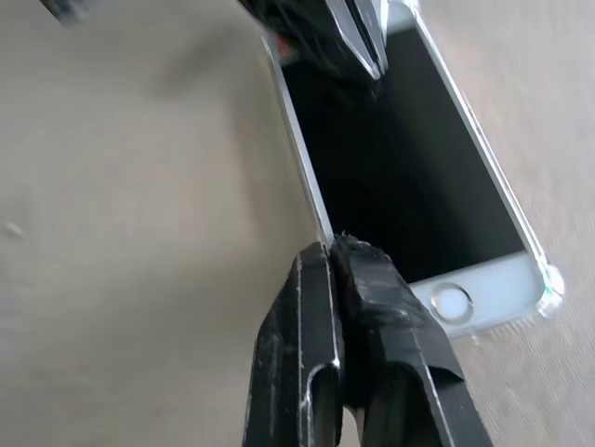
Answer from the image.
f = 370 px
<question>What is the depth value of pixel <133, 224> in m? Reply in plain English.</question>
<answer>The distance between the lens and pixel <133, 224> is 0.12 meters.</answer>
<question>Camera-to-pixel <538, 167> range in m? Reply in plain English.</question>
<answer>In camera coordinates, pixel <538, 167> has a depth of 0.11 meters.</answer>
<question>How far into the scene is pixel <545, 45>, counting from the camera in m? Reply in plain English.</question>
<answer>Seen from the camera, pixel <545, 45> lies at a depth of 0.12 meters.</answer>
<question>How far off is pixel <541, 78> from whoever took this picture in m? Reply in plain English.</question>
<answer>The range from the camera to pixel <541, 78> is 0.12 meters.</answer>
